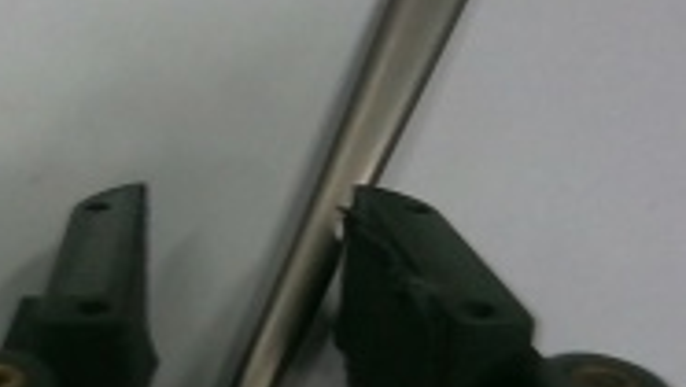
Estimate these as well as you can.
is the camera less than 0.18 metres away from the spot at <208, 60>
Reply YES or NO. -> YES
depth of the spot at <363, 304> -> 90 millimetres
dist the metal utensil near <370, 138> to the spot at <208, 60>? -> 28 millimetres
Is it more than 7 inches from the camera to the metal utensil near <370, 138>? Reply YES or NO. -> NO
